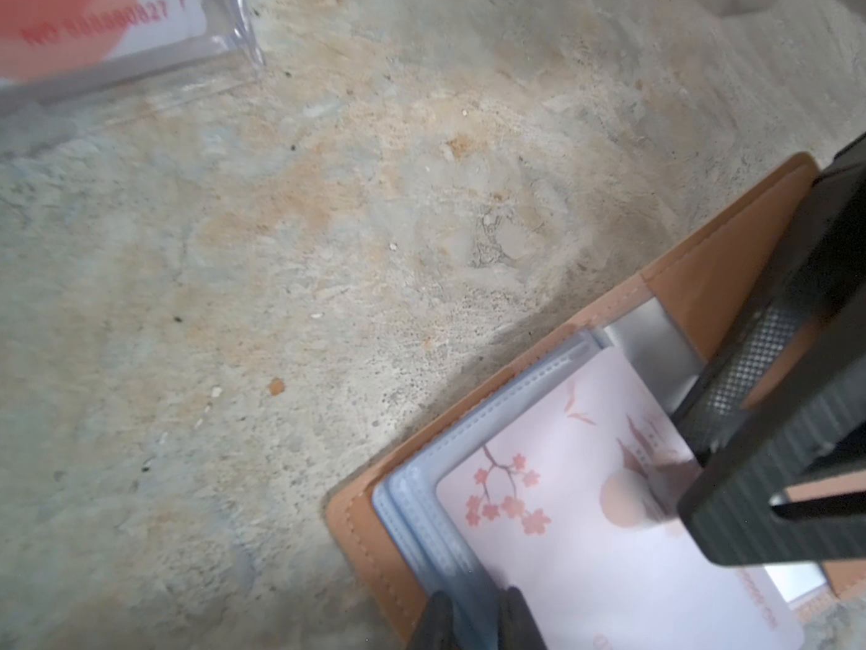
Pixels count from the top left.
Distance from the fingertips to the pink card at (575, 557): 2.5 cm.
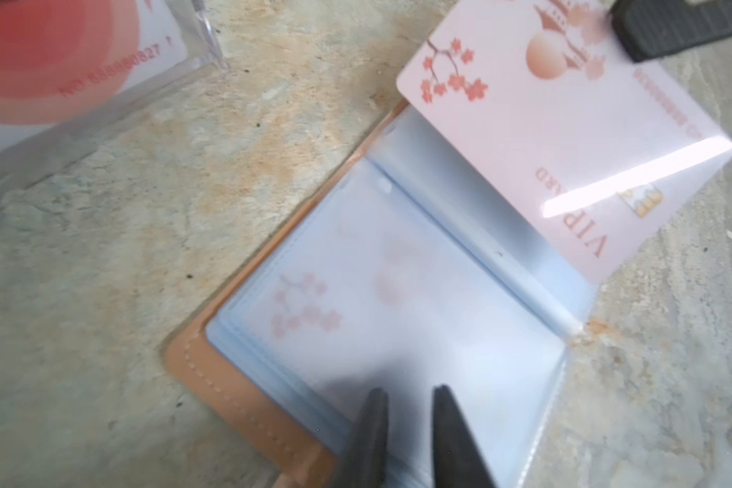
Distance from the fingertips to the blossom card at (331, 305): 3.3 cm.
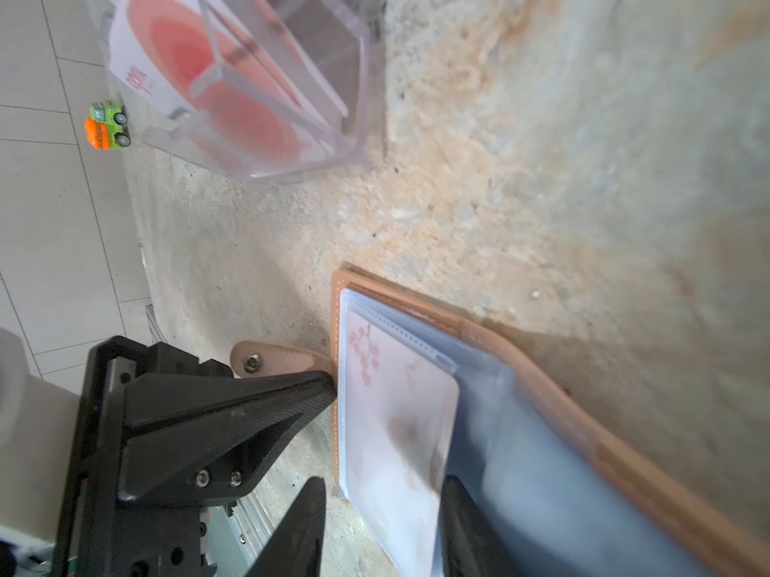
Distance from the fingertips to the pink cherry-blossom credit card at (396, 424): 2.8 cm.
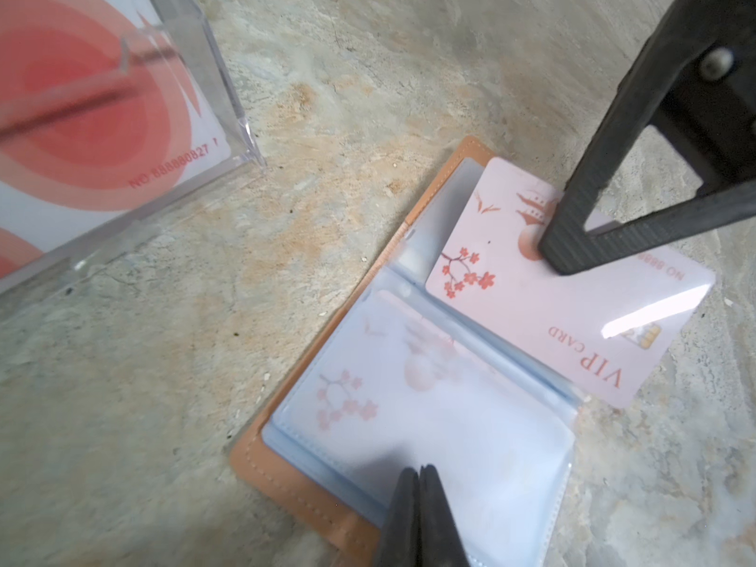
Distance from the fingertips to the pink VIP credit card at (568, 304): 7.4 cm.
